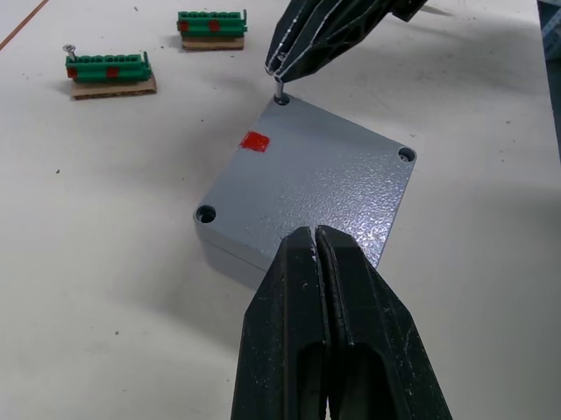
Operator: For this photo, is the spot at pixel (482, 75) or the small screw at (279, 87) closer to the camera? Answer in a sentence.
Robot: Out of the spot at pixel (482, 75) and the small screw at (279, 87), closest to the camera is the small screw at (279, 87).
Operator: For this photo, is the spot at pixel (533, 95) or the flat lid at (316, 175) closer to the camera? Answer in a sentence.
Robot: Out of the spot at pixel (533, 95) and the flat lid at (316, 175), closest to the camera is the flat lid at (316, 175).
Operator: For this photo, is the spot at pixel (164, 88) or the spot at pixel (529, 62) closer to the camera? Answer in a sentence.
Robot: Out of the spot at pixel (164, 88) and the spot at pixel (529, 62), closest to the camera is the spot at pixel (164, 88).
Operator: For this photo, is the spot at pixel (325, 145) or the spot at pixel (379, 87) closer to the camera? Answer in a sentence.
Robot: Out of the spot at pixel (325, 145) and the spot at pixel (379, 87), closest to the camera is the spot at pixel (325, 145).
Operator: Any idea how far the flat lid at (316, 175) is from the small screw at (279, 87)? Answer in a sentence.
Robot: The distance from the flat lid at (316, 175) to the small screw at (279, 87) is 48 millimeters.
Operator: Estimate depth: the spot at pixel (287, 52). Answer in a sentence.
Robot: From where the picture was taken, the spot at pixel (287, 52) is about 143 millimeters away.
